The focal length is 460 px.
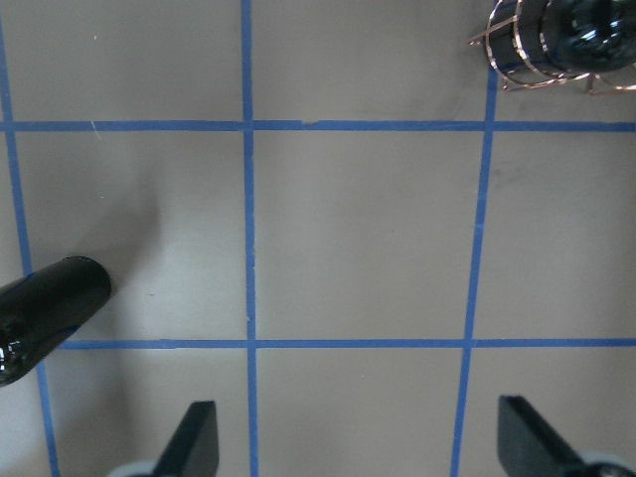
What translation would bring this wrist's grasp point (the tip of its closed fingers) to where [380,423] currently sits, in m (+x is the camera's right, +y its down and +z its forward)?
(0.059, 0.162, 0.388)

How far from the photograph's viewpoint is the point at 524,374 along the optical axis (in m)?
0.536

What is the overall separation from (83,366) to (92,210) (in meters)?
0.183

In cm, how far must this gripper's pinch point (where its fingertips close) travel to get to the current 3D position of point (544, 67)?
30.5

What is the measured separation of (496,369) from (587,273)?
0.147 metres

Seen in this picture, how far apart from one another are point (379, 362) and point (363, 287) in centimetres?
9.2

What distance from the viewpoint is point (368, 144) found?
1.552 feet

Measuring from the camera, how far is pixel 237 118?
18.33 inches

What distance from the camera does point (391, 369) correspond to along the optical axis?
1.744 feet

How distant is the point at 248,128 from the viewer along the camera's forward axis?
0.468 meters

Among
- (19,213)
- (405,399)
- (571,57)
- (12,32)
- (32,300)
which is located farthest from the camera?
(405,399)

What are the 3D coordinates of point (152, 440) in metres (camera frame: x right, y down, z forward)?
(-0.200, 0.241, 0.550)

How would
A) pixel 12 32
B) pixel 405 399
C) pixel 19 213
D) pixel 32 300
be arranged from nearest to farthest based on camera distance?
pixel 32 300 → pixel 12 32 → pixel 19 213 → pixel 405 399

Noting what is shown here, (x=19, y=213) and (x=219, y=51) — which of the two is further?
(x=19, y=213)

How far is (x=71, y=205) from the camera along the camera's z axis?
1.589 feet

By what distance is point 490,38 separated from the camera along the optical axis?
407mm

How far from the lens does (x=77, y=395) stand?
53.5 centimetres

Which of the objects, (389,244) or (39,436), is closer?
(389,244)

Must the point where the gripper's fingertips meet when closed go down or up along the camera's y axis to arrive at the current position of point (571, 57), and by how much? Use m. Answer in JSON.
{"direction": "up", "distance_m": 0.179}

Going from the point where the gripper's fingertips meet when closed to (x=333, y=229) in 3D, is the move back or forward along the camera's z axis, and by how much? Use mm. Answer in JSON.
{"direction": "forward", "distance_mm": 333}

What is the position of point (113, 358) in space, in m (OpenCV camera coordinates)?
(-0.235, 0.136, 0.525)

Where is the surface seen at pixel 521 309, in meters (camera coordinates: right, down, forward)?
(0.225, 0.079, 0.517)

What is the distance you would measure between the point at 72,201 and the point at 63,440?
29.3cm

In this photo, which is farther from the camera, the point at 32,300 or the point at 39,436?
the point at 39,436

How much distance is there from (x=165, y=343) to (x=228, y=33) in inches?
13.25

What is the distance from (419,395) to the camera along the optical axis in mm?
540
